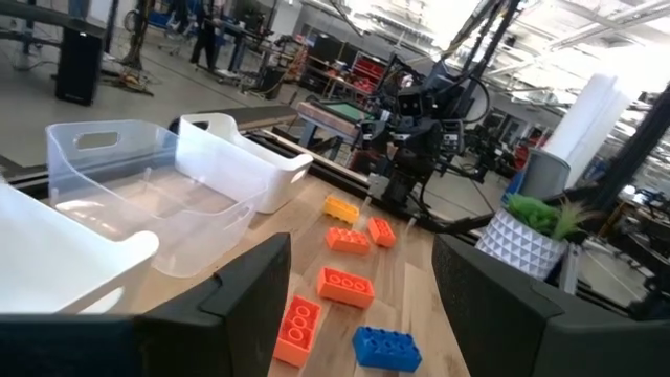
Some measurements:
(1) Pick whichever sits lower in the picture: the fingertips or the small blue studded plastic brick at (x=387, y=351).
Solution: the small blue studded plastic brick at (x=387, y=351)
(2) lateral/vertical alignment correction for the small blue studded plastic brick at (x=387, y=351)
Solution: 1.5 inches right / 7.8 inches down
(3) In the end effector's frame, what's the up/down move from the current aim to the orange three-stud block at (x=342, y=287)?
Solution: 7.0 inches down
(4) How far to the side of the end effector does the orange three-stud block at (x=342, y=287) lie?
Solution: 0.2 inches left
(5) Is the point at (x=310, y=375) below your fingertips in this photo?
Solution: yes
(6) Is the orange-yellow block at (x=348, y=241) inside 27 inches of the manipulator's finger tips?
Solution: yes
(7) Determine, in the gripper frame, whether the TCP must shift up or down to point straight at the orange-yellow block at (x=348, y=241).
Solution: down
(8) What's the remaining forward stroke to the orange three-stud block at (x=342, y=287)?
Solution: around 9.0 inches
